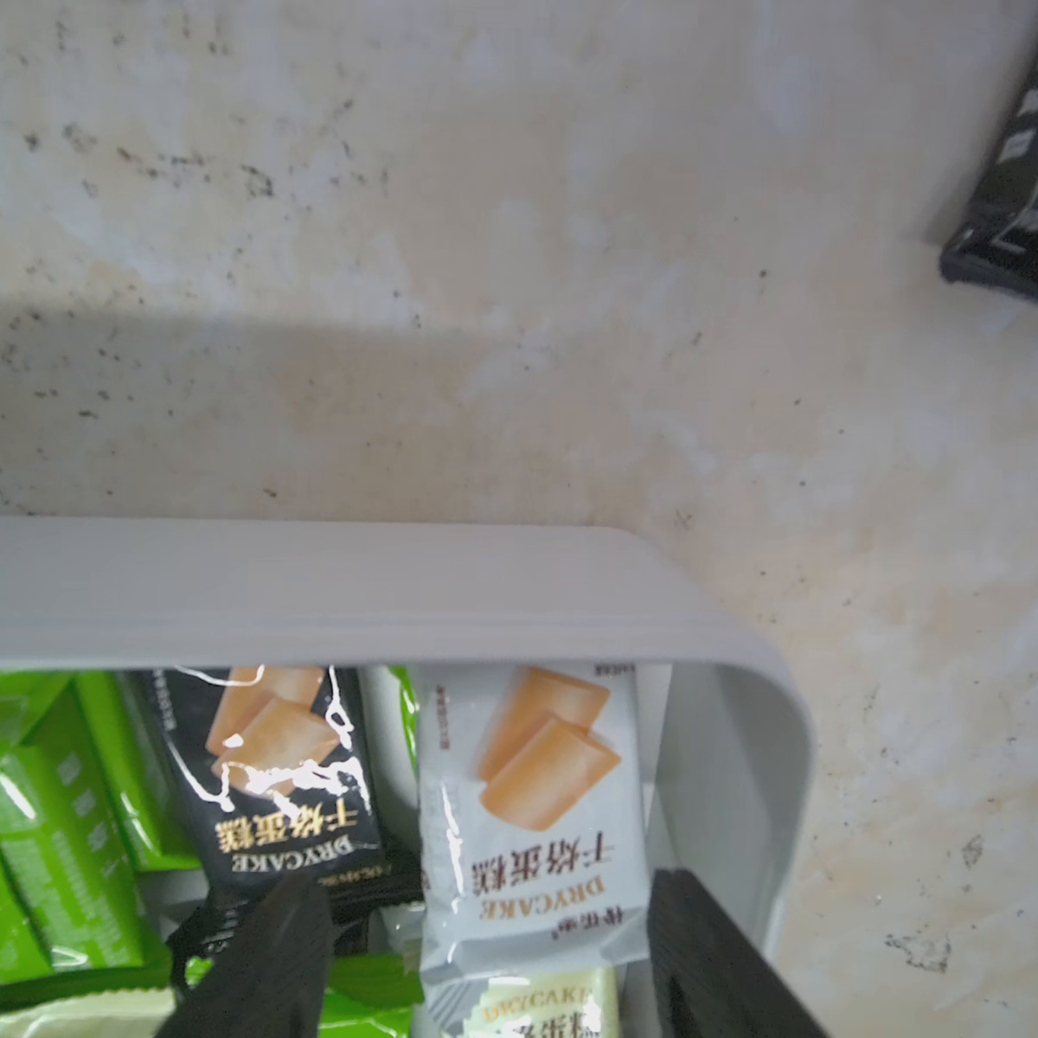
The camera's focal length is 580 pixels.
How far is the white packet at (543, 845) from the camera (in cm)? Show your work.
Physical size ~ 4.5 cm
Opposite edges: (423, 850), (644, 842)
Apparent size = sqrt((644 - 423)**2 + (850 - 842)**2) = 221 px
Distance from the camera = focal length * physical size / apparent size = 580 * 4.5 / 221 = 11.8 cm
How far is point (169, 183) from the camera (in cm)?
10.8
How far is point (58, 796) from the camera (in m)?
0.11
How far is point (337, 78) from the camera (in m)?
0.11
